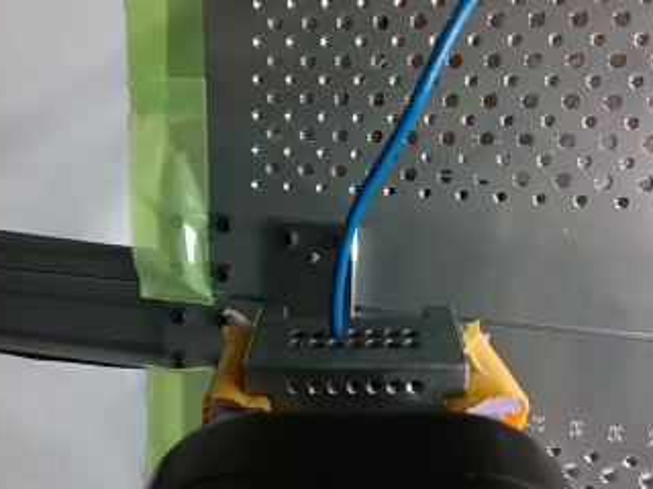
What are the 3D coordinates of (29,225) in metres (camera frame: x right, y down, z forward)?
(-0.194, -0.012, 0.409)

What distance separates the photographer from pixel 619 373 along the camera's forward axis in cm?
32.4

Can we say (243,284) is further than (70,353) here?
No

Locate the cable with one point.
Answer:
(366, 192)

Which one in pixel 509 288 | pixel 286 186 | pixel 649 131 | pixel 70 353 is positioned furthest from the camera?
pixel 70 353

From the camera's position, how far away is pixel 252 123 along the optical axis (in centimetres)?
36.2

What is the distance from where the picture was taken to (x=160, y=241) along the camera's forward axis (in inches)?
15.07

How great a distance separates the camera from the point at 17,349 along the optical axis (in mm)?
436

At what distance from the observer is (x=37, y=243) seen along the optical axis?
41.4 centimetres

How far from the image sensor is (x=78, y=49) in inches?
15.20

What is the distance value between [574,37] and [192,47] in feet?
0.69

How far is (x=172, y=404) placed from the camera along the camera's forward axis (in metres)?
0.40

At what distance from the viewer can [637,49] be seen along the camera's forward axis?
0.989ft

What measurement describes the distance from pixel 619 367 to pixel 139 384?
0.962 feet

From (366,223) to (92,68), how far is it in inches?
7.65

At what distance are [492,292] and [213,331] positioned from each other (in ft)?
0.57

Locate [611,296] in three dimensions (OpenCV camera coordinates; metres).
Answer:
(0.150, 0.027, 0.320)
